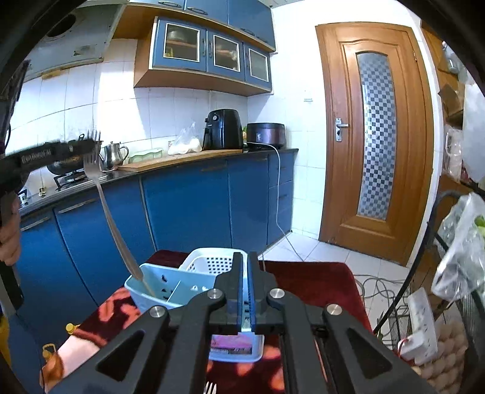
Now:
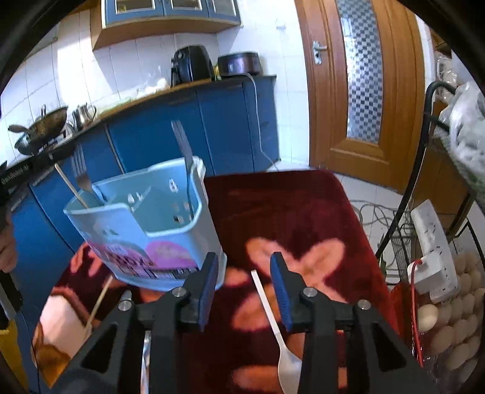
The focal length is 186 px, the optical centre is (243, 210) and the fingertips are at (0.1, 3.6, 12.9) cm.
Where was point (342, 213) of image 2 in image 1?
[353, 302]
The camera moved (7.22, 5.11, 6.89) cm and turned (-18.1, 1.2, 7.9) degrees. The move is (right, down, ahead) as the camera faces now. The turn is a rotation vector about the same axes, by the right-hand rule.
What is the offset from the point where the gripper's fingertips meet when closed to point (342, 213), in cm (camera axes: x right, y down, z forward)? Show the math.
In image 1: (353, 302)
Lens distortion: too large to triangulate
Depth ≈ 27.7 cm
Right of the camera ≈ 16.5 cm
Down from the camera ≈ 0.5 cm
Offset = (right, down, depth) − fingertips = (16.5, 0.5, 27.7) − (0.1, 3.6, 12.9) = (16.4, -3.1, 14.8) cm
Between the fingers? no
